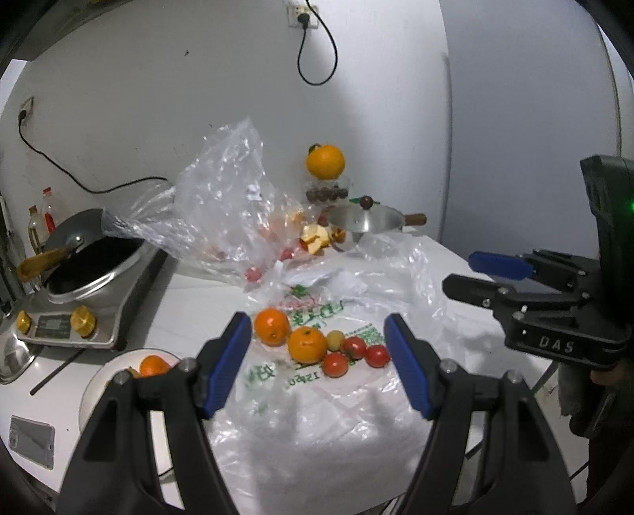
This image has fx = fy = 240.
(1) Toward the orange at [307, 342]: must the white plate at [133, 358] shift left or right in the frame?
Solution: Right
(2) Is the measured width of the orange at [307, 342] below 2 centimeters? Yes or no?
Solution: No
